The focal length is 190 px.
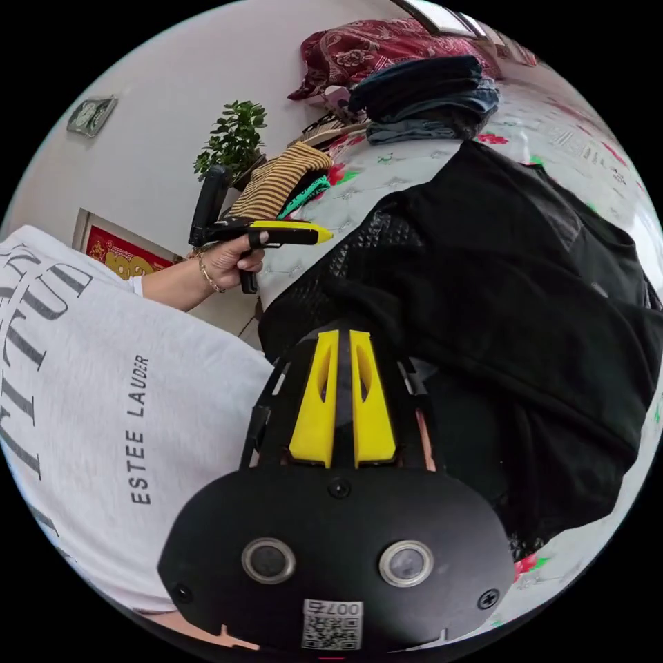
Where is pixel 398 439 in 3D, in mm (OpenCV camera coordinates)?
(23, 36, 61)

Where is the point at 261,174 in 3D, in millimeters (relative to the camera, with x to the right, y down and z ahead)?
(-231, -526, 467)

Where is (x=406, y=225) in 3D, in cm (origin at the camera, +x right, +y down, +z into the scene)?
(10.5, -16.2, 24.1)

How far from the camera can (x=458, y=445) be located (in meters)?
0.145

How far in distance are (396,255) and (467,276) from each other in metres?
0.099

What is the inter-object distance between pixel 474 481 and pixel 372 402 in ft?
0.548

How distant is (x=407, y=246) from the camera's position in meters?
0.234

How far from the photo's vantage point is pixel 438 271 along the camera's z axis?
0.647 ft

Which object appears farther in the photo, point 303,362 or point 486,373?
point 486,373

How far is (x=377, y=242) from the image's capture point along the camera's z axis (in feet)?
0.859

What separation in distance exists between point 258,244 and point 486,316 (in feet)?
0.892

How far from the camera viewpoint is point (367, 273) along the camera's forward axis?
0.261 m

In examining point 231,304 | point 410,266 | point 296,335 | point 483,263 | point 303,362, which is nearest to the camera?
point 303,362

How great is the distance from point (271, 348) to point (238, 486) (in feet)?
0.980

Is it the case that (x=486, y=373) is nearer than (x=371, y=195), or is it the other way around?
(x=486, y=373)

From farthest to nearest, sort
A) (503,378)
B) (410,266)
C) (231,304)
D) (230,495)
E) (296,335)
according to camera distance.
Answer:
(231,304), (296,335), (410,266), (503,378), (230,495)

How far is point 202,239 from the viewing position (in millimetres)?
208

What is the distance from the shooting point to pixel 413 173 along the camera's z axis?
0.289 metres

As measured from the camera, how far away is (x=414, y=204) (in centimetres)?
23.6

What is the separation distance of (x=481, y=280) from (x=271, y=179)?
20.96 inches

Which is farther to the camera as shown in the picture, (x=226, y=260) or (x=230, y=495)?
(x=226, y=260)

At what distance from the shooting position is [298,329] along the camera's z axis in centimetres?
30.0

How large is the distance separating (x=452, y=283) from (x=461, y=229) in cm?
8.4
